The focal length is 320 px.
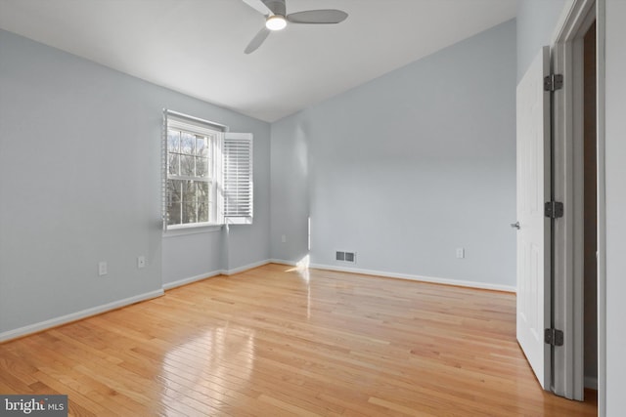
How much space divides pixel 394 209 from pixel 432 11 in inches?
92.9

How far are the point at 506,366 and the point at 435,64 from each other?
3.62 m

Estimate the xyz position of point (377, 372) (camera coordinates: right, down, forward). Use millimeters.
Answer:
(407, 1044, 2062)

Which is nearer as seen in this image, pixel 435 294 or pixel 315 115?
pixel 435 294

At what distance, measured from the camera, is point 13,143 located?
257 cm

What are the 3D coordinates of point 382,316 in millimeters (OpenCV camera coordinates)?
(659, 1023, 3057)

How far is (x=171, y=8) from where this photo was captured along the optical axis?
2.58 m

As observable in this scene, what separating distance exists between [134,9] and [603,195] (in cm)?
315

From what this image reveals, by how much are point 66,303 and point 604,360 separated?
12.2ft

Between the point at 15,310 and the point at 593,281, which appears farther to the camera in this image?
the point at 15,310

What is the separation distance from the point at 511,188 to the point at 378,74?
7.51ft

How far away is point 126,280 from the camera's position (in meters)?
3.43

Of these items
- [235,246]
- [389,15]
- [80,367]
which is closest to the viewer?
[80,367]

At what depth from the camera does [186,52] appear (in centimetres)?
320

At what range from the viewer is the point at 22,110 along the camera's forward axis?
263cm

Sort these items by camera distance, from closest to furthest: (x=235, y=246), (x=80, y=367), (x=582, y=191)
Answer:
(x=582, y=191)
(x=80, y=367)
(x=235, y=246)

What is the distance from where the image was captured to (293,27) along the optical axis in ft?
10.3

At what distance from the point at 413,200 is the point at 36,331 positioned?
165 inches

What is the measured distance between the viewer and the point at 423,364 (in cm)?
216

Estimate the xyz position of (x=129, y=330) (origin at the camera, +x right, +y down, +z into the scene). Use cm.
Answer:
(-155, 104, 275)

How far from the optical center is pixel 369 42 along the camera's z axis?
3.68m

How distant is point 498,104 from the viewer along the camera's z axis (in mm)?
3857

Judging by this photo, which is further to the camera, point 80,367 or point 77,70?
point 77,70
